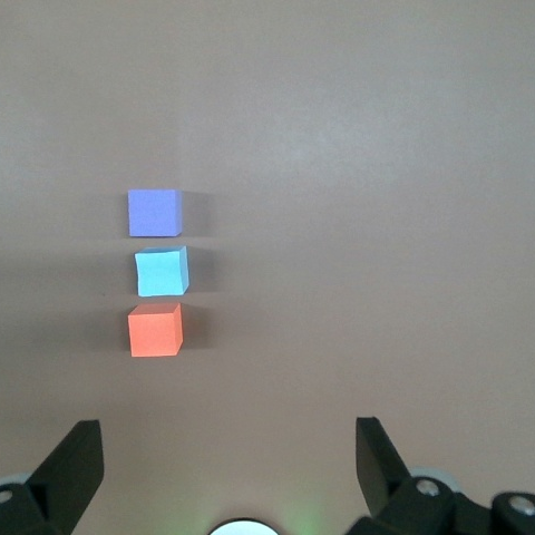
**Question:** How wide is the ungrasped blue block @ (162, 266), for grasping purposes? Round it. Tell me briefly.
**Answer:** Maybe 7 cm.

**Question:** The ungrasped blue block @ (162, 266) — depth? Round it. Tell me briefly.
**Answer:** It's about 58 cm away.

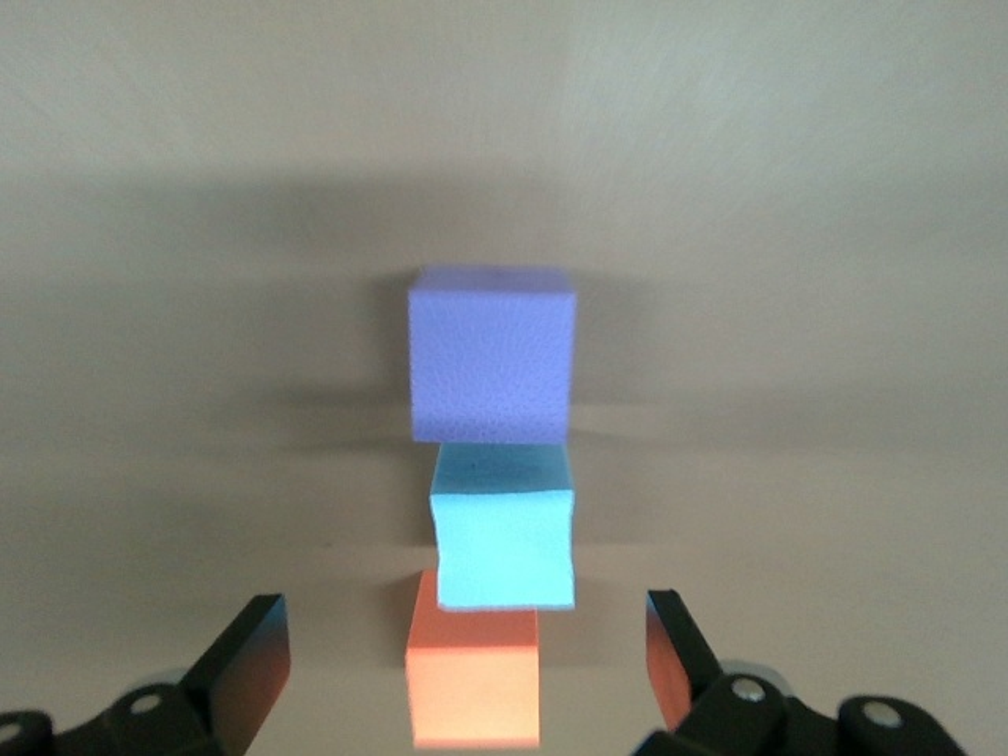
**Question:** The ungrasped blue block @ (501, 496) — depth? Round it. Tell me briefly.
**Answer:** It's about 20 cm away.

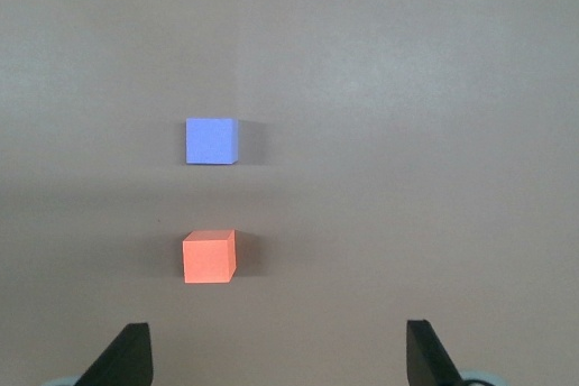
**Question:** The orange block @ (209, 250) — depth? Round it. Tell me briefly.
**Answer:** It's about 59 cm away.

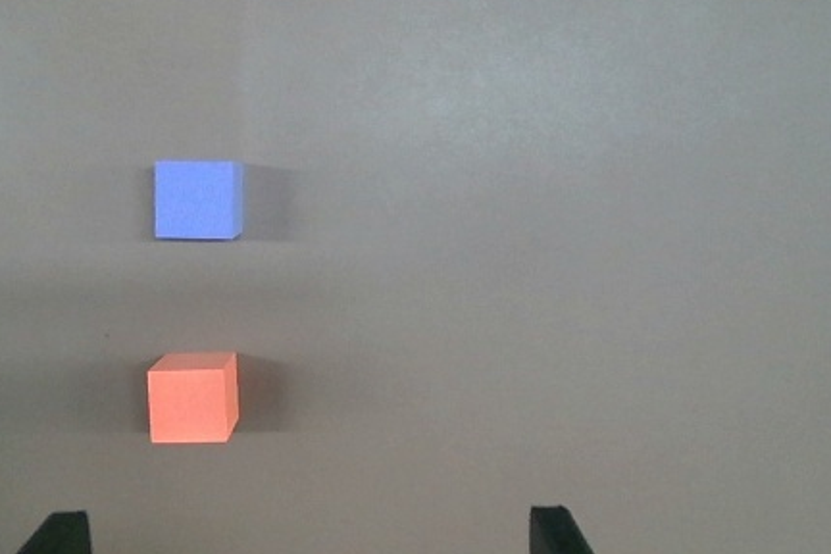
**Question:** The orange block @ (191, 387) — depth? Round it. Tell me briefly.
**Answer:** It's about 59 cm away.

